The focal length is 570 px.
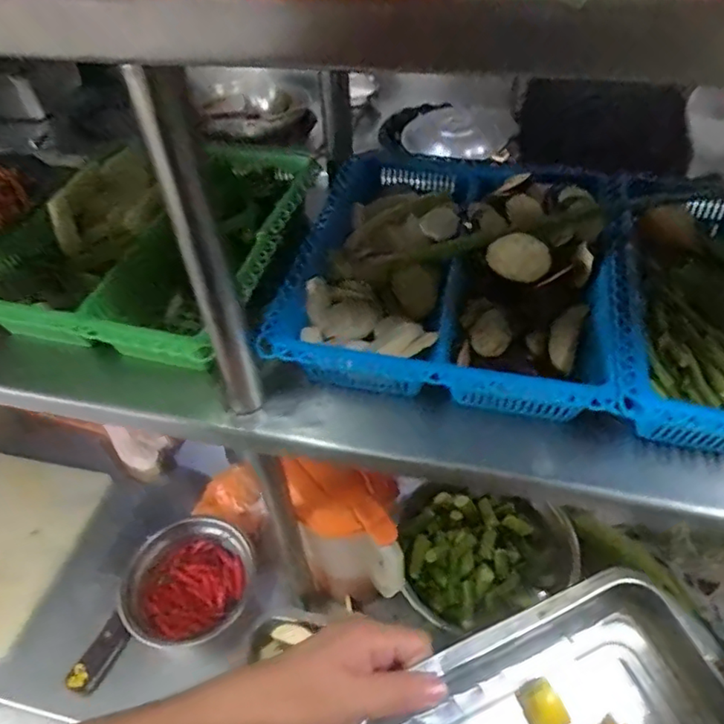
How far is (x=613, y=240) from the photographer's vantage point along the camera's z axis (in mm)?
396

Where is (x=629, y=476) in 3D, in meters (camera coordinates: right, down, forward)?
(0.171, 0.073, 0.366)

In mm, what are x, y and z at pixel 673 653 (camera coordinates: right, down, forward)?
(223, 209, 412)

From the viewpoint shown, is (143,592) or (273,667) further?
(143,592)

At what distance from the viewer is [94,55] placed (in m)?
0.206

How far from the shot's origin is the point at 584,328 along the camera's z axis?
1.257 ft

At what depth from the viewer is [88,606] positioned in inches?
27.35

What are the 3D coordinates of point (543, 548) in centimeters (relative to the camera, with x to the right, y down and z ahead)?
(21.2, 21.8, 67.0)

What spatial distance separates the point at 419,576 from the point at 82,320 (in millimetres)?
473

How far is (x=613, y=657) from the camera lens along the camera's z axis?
41.3 centimetres

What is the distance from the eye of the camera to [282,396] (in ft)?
1.300

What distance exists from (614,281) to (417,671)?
28.7cm

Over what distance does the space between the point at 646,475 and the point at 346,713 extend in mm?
238

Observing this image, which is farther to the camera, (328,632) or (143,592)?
(143,592)

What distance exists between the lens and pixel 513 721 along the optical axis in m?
0.391

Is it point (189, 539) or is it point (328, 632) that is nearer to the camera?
point (328, 632)

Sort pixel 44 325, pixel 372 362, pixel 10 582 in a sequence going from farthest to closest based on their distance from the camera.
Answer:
pixel 10 582
pixel 44 325
pixel 372 362

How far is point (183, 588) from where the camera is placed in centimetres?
69.0

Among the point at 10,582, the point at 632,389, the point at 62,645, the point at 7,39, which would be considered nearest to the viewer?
the point at 7,39

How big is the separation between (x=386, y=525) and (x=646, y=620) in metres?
0.215

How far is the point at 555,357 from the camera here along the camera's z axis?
0.382 meters

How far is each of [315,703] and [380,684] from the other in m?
0.042

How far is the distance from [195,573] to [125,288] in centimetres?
40.0
